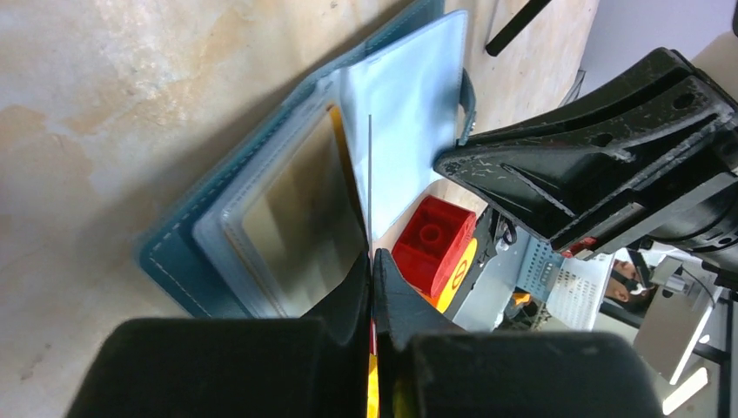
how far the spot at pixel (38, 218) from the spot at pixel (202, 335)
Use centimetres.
approx 7 centimetres
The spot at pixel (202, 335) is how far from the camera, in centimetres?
Somewhere near 3 centimetres.
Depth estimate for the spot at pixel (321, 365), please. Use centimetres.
Roughly 3 centimetres from the viewpoint.
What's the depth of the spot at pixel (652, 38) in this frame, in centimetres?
Around 58 centimetres.
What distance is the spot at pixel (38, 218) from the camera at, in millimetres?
Around 76 millimetres.
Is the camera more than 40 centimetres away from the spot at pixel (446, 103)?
No.
